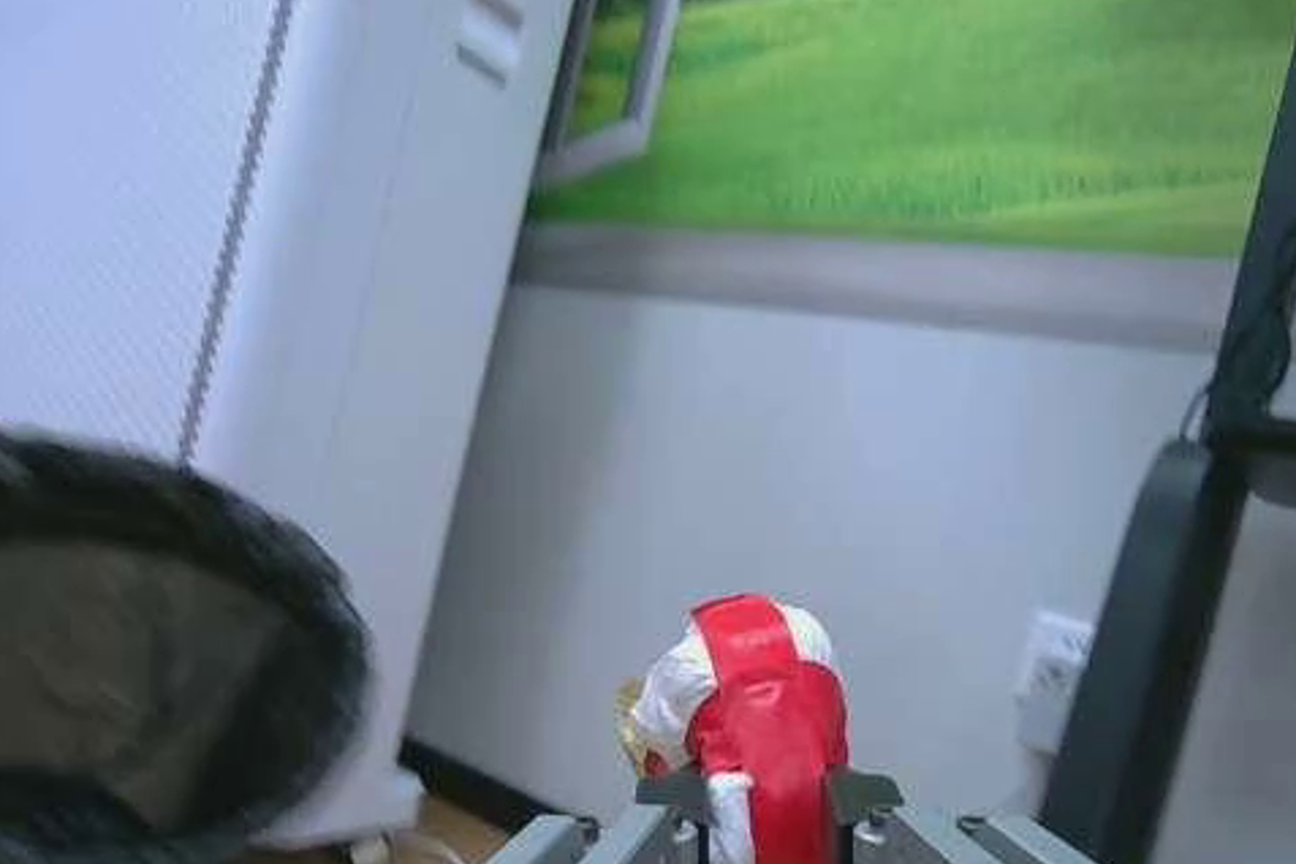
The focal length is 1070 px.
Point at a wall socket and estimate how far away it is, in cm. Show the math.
Position in the image: (1058, 648)
Edges: (1028, 746), (1066, 619)
Size in pixels = sqrt((1066 - 1028)^2 + (746 - 619)^2) = 133 px
Real size ≈ 12.0 cm
Distance from the camera = focal length * real size / size in pixels = 1070 * 12.0 / 133 = 96.5 cm
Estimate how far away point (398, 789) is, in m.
1.094
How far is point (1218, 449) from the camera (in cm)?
67.2
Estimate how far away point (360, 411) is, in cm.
94.7
